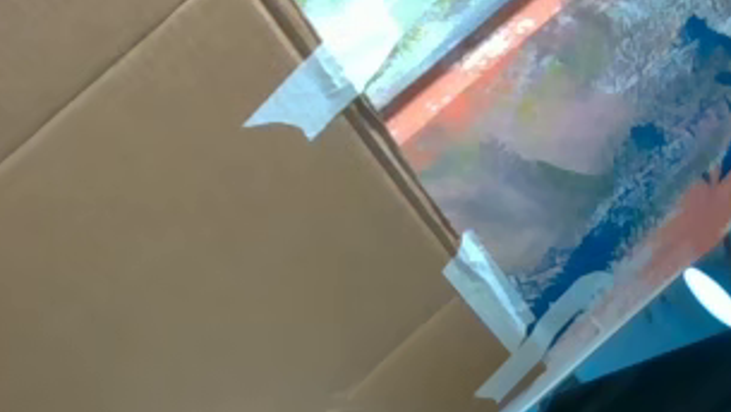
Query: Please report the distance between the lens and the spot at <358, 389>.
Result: 28.6in
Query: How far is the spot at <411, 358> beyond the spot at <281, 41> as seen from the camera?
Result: 9.1in
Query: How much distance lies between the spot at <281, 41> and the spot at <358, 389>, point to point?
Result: 13.9in
